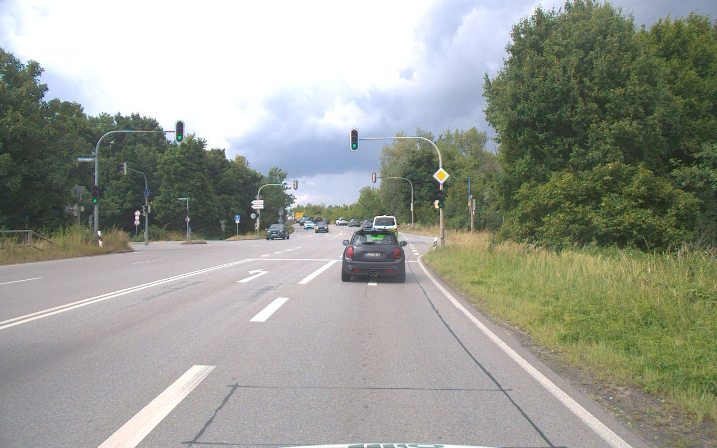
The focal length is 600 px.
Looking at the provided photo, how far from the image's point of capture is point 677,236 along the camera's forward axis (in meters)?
21.9

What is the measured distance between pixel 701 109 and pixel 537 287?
57.6 ft

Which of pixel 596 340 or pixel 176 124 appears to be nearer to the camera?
pixel 596 340

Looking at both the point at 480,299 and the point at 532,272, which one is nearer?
the point at 480,299

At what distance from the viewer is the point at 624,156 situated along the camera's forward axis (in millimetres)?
23248

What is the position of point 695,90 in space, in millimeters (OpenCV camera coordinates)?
(14568, -5453, 26482)

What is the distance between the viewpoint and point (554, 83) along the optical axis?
24.4 m

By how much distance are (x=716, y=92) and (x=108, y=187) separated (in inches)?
2463

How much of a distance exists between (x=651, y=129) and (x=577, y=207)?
4.18 metres

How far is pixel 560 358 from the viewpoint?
22.9 feet

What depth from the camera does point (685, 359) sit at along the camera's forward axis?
6196 mm

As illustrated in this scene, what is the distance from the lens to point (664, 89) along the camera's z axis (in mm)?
24550

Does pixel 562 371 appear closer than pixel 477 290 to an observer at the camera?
Yes

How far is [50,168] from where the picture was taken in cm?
3229

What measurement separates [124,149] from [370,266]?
69.1 meters

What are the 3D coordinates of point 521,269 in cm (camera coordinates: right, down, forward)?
(429, 128, 1652)

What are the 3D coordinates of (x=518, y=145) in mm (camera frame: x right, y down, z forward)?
(6834, -3154, 26659)

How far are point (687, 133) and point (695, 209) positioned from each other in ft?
14.8

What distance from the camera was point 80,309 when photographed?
10.5 meters

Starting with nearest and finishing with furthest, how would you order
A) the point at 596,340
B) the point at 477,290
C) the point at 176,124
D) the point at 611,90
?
the point at 596,340 → the point at 477,290 → the point at 611,90 → the point at 176,124

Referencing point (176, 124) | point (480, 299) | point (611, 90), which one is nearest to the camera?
point (480, 299)

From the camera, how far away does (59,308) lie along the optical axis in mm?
10750

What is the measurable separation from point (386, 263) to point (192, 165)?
187ft
